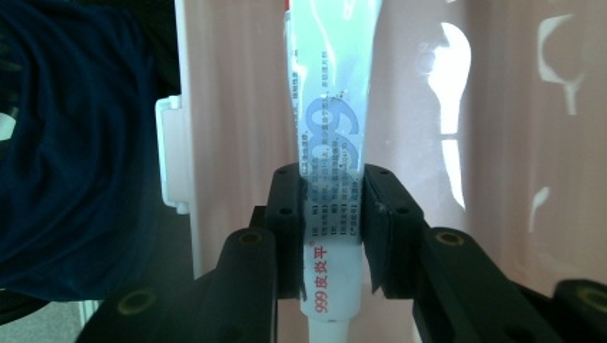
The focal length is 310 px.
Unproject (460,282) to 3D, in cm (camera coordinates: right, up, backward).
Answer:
(2.9, -2.1, -5.8)

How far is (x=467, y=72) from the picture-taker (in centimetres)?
19.4

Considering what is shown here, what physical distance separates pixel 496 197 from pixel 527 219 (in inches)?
0.90

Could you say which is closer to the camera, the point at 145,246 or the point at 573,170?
the point at 573,170

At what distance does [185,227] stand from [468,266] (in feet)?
0.949

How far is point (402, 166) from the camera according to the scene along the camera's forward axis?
209 mm

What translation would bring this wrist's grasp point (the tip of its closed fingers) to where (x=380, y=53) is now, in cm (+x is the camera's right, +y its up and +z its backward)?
(4.2, 8.6, -9.1)

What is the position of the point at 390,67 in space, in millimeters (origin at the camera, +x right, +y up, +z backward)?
(58, 69, -203)

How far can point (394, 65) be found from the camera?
0.202 metres

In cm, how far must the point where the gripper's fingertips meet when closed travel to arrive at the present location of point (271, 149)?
11.4

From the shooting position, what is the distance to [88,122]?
27.3cm

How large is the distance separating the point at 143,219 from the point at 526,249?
312 mm

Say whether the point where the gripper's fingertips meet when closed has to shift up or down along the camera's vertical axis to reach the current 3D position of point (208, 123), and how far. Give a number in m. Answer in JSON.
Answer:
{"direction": "up", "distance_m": 0.026}

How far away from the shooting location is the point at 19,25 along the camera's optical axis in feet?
0.898

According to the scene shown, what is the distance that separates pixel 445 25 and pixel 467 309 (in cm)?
19.3

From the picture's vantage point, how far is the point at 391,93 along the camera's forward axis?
20.5cm

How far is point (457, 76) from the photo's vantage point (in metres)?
0.195

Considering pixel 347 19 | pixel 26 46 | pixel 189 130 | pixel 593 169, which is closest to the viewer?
pixel 347 19

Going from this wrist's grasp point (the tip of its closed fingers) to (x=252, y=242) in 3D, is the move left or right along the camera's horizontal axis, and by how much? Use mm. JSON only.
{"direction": "left", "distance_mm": 21}

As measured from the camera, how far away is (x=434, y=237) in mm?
71

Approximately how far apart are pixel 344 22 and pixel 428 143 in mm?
142

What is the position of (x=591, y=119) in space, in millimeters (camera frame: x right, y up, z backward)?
(170, 31, -182)

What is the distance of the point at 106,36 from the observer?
29.4cm

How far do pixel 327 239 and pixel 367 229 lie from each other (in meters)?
0.014

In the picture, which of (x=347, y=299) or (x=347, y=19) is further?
(x=347, y=299)

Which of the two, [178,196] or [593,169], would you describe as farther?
[593,169]

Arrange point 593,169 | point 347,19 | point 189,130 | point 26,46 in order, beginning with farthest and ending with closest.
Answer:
point 26,46, point 593,169, point 189,130, point 347,19
